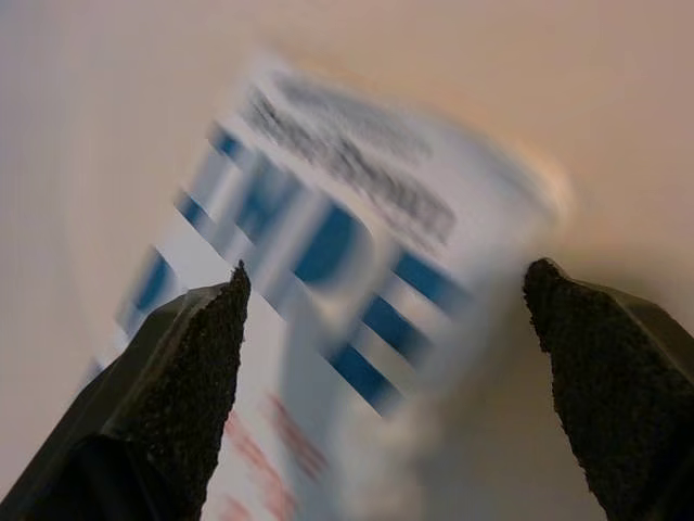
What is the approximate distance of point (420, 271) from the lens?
0.105 metres

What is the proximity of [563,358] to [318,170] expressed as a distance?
82mm

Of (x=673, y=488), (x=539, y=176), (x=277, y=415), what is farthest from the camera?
(x=277, y=415)

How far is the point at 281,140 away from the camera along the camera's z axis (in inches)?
5.61

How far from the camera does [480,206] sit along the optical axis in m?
0.100

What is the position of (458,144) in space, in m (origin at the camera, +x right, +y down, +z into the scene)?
(0.027, -0.027, 0.105)

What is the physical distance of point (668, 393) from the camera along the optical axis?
0.198 feet

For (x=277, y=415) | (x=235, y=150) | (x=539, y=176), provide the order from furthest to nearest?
(x=235, y=150) > (x=277, y=415) > (x=539, y=176)

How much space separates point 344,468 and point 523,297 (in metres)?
0.059

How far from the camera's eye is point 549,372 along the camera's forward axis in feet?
0.304

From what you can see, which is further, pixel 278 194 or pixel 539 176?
pixel 278 194

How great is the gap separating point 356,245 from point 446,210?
2.7 centimetres

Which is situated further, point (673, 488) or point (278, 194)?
point (278, 194)

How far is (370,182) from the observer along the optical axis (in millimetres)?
119

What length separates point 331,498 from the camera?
108mm

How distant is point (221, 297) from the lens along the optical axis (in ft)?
0.285

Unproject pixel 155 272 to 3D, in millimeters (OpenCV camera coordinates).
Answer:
(-74, 6, 169)

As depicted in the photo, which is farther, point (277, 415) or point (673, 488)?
point (277, 415)

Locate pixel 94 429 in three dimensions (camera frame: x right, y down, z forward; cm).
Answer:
(-3.2, 2.2, 5.6)

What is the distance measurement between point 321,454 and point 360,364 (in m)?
0.026

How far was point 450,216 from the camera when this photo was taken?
103 mm

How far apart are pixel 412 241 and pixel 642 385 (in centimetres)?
5.6

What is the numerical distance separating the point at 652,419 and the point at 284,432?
0.286 feet
